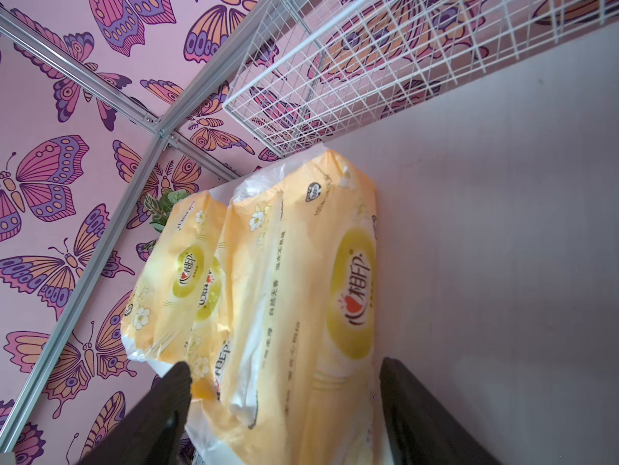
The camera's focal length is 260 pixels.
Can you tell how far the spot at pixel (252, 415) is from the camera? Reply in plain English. That's 3.7 inches.
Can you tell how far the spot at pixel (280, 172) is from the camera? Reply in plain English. That's 6.3 inches.
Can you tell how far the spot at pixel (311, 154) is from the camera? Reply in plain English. That's 5.9 inches.
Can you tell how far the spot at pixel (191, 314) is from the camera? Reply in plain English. That's 7.4 inches.
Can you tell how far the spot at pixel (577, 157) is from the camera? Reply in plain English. That's 3.9 inches.
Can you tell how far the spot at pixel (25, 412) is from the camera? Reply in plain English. That's 18.8 inches.
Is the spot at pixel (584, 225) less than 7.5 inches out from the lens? yes
